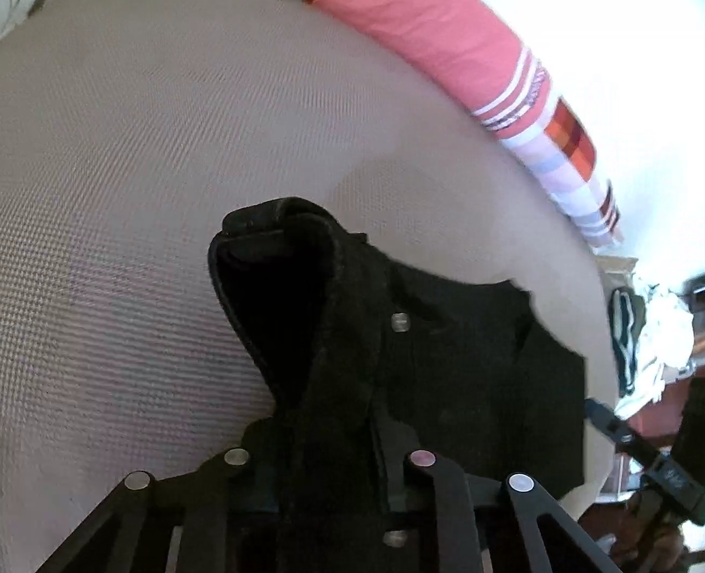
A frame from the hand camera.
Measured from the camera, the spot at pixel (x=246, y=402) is 13.8 centimetres away.
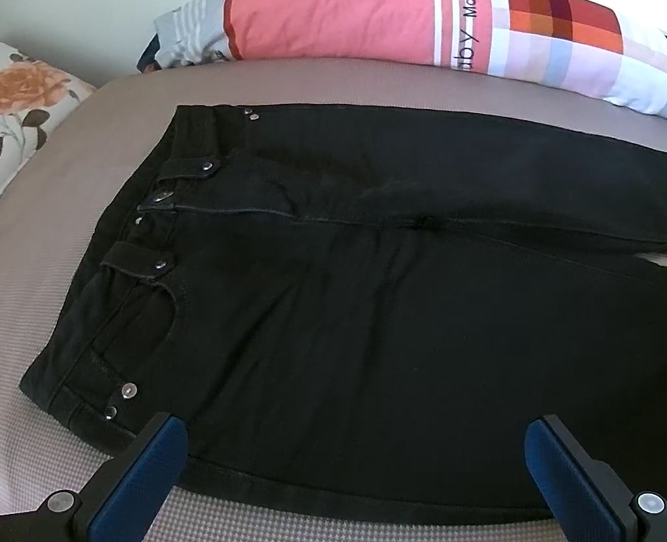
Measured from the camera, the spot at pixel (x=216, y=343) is 23.6 centimetres away.
